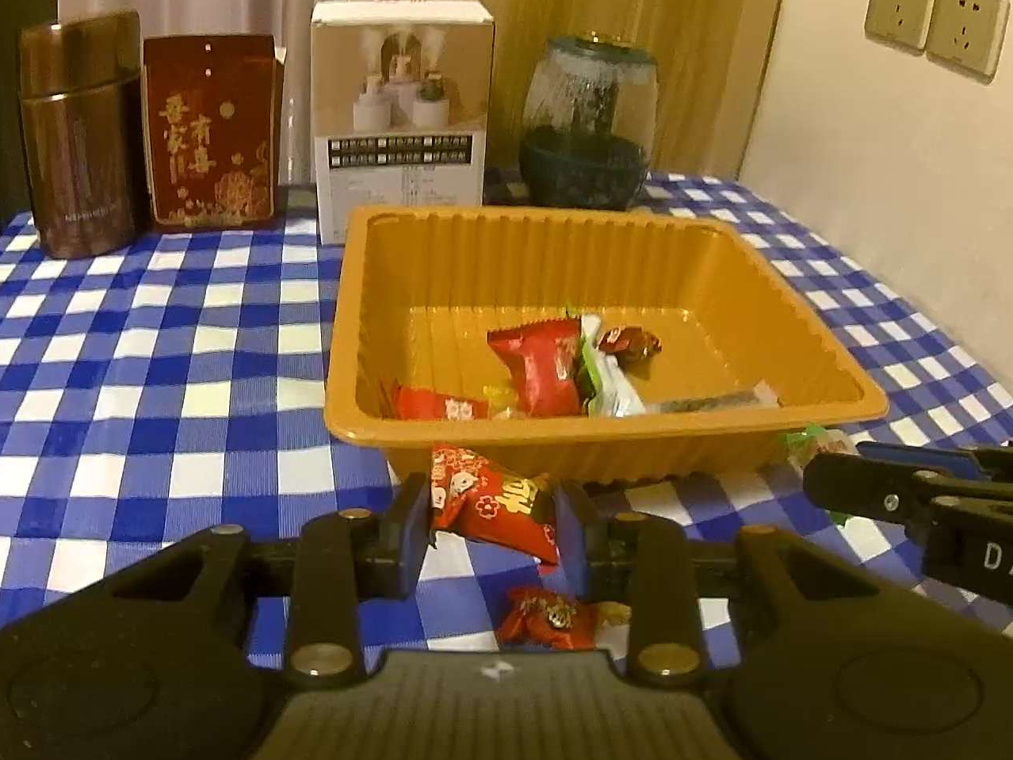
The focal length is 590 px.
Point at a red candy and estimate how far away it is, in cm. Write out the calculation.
Pixel: (482, 501)
Edge pixels: (485, 540), (505, 471)
Span in pixels = sqrt((505 - 485)**2 + (540 - 471)**2) = 72 px
True span ~ 1.9 cm
Depth = focal length * true span / span in pixels = 590 * 1.9 / 72 = 15.6 cm
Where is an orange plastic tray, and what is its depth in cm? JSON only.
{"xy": [425, 279], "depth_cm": 39.3}
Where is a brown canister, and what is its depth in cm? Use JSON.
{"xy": [82, 71], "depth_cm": 33.2}
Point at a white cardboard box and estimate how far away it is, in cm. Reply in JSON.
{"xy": [403, 71], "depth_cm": 39.5}
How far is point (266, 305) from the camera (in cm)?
38.4
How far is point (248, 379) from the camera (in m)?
0.322
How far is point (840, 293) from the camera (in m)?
0.501
